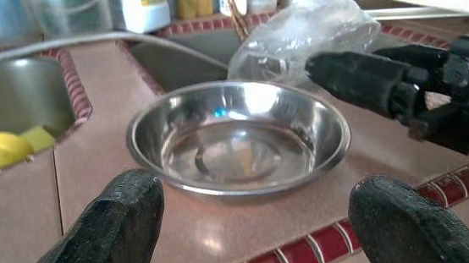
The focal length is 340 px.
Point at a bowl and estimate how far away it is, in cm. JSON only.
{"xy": [219, 139], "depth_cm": 26.0}
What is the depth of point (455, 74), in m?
0.168
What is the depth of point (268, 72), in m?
0.549
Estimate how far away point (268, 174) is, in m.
0.225
